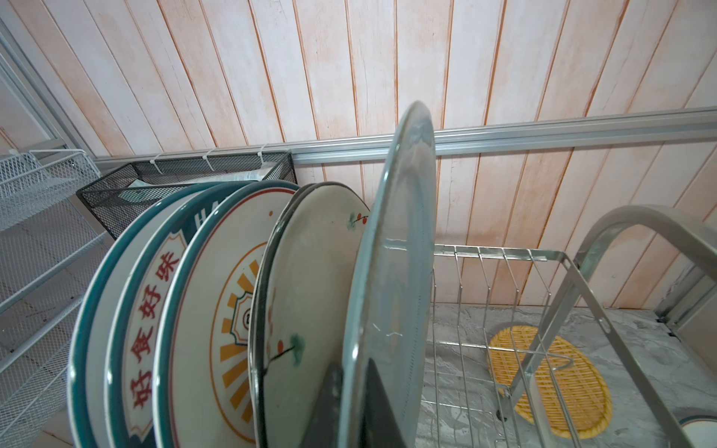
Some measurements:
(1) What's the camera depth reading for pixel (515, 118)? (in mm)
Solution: 400 mm
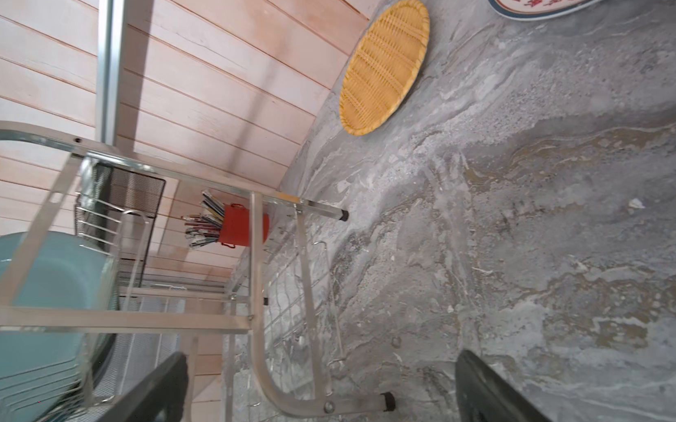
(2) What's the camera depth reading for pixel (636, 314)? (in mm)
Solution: 170 mm
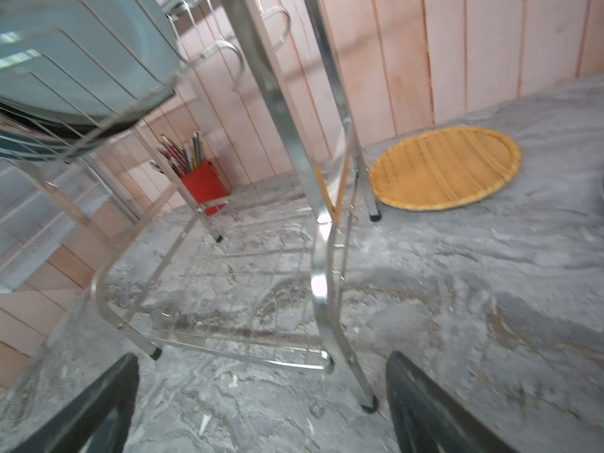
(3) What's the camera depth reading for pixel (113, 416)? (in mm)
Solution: 62 mm
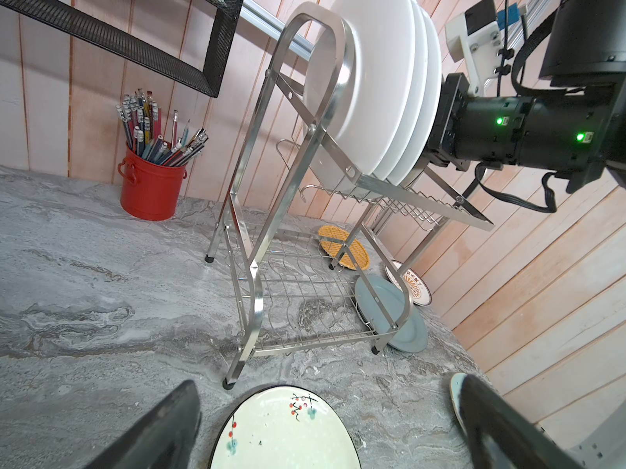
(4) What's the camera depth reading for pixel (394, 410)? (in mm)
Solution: 465 mm
